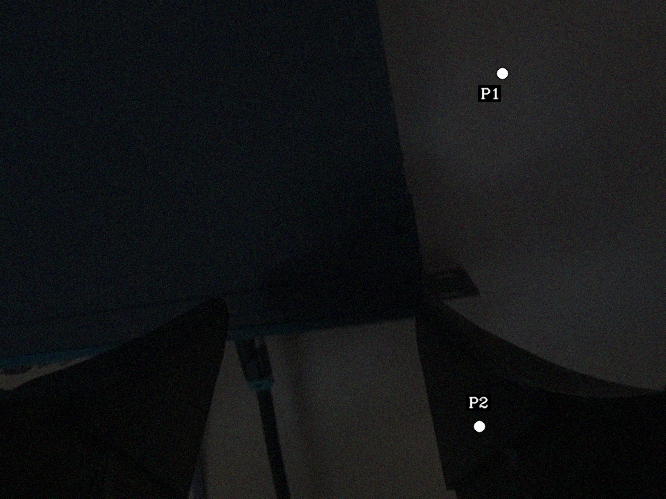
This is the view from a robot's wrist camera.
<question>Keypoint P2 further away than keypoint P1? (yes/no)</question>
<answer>No.</answer>
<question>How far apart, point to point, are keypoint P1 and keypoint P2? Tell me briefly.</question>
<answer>Taking depth into account, keypoint P1 and keypoint P2 are 157 mm apart.</answer>
